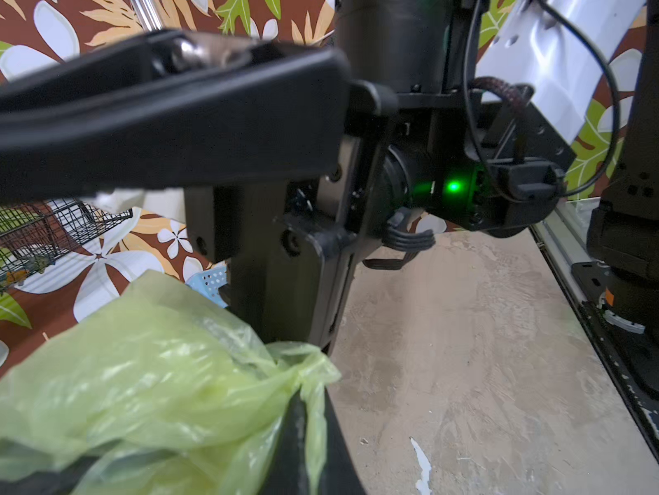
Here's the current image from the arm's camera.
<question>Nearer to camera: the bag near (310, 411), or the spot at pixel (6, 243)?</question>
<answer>The bag near (310, 411), by the look of it.</answer>
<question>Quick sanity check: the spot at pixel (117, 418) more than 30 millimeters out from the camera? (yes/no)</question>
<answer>yes</answer>
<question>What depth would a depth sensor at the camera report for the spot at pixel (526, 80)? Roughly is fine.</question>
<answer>Somewhere near 161 millimeters.</answer>
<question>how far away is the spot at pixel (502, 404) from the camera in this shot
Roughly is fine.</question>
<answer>It's 324 millimeters away.</answer>
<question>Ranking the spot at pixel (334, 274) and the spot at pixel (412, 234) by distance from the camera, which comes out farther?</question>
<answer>The spot at pixel (412, 234) sits farther back.</answer>
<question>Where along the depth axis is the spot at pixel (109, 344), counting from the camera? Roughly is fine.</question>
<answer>It's 76 millimeters away.</answer>
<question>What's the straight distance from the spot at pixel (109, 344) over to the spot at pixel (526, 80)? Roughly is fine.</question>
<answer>Roughly 222 millimeters in a straight line.</answer>
